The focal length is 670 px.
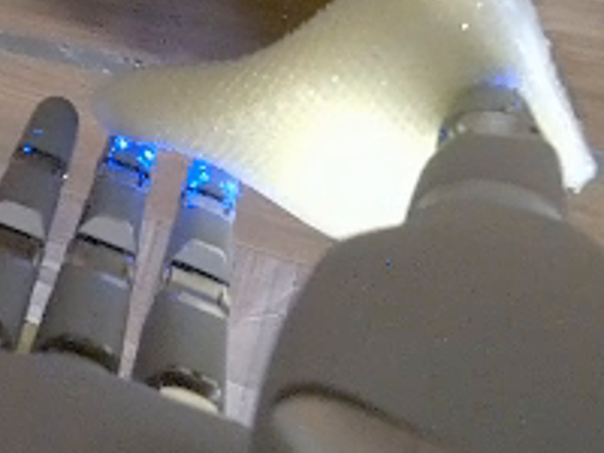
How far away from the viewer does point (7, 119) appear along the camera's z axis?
339 mm

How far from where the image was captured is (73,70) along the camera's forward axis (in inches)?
9.66

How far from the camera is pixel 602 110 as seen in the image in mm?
181

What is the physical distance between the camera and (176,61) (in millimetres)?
214

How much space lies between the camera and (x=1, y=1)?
0.205 m

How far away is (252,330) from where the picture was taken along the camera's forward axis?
0.469 m

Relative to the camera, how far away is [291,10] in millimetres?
170

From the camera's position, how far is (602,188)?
0.224m
